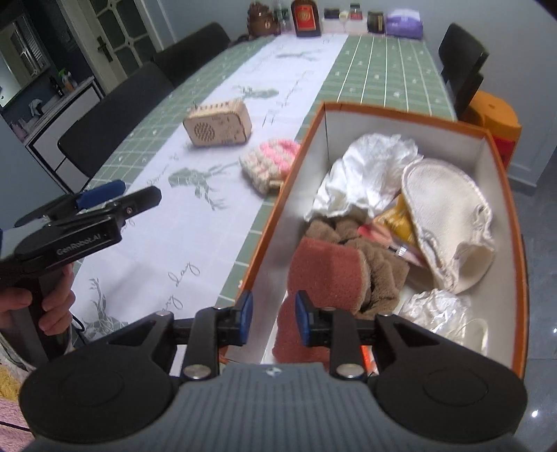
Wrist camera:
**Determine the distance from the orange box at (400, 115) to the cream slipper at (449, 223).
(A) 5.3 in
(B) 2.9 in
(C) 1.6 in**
A

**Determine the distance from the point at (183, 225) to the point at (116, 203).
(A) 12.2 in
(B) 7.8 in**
B

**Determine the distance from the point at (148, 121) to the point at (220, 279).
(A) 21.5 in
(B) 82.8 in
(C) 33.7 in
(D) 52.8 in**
A

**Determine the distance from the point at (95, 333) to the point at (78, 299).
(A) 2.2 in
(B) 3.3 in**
B

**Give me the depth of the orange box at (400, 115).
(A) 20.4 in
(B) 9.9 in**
B

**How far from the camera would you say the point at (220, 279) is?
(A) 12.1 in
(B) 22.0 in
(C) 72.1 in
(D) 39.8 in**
A

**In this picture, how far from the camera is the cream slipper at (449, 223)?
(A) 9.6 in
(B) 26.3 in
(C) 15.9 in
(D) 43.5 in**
A

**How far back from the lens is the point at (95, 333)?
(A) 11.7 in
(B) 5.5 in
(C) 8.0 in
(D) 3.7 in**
A

